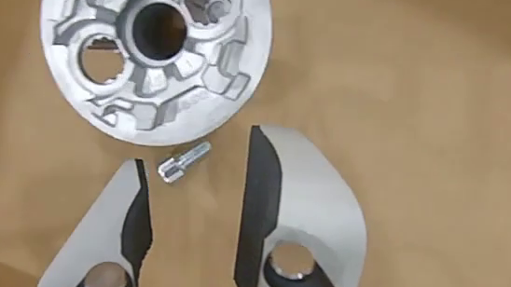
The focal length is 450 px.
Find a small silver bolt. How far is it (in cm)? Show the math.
Position in the image: (182, 164)
Edge pixels: (161, 178), (204, 141)
Size in the image = √((204 - 161)² + (178 - 141)²) = 57 px
True size ≈ 2.2 cm
Distance = focal length × true size / size in the image = 450 × 2.2 / 57 = 17.4 cm
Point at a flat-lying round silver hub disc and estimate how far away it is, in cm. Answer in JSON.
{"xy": [157, 21], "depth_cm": 10.9}
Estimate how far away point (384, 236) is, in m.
0.17
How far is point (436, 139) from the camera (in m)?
0.16
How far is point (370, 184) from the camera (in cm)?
16.8
